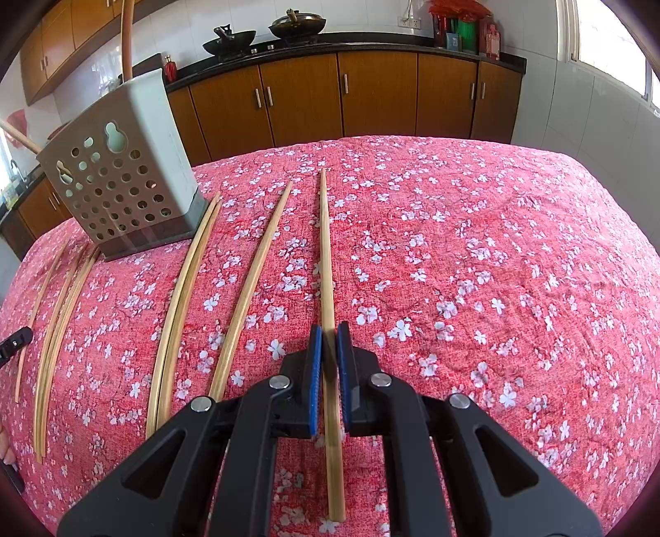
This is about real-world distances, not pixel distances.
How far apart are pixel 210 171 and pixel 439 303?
0.28 m

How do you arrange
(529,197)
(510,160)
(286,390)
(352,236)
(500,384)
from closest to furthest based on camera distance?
1. (286,390)
2. (500,384)
3. (352,236)
4. (529,197)
5. (510,160)

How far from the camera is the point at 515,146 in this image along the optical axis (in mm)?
299

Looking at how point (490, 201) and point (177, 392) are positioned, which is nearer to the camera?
point (177, 392)

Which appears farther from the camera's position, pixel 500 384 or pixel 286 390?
pixel 500 384

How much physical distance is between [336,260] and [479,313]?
0.10 m

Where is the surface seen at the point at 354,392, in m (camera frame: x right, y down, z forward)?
(0.008, 0.038, 0.073)

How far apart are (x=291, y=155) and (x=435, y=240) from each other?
19.2cm

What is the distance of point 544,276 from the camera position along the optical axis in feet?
0.45

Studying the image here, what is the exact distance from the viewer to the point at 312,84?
1.00 meters

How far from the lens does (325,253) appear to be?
164mm

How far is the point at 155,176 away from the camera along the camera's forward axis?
0.483 feet

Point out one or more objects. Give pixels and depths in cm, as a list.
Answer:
- grey perforated plastic utensil holder [123,173]: 13.5 cm

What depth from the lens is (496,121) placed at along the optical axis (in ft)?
3.73

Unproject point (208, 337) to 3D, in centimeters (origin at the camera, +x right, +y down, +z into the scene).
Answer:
(-7.0, 4.0, 13.3)

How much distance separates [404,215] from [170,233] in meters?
0.20

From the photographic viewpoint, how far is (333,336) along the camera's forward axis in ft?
0.41

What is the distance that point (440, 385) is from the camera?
0.340 ft
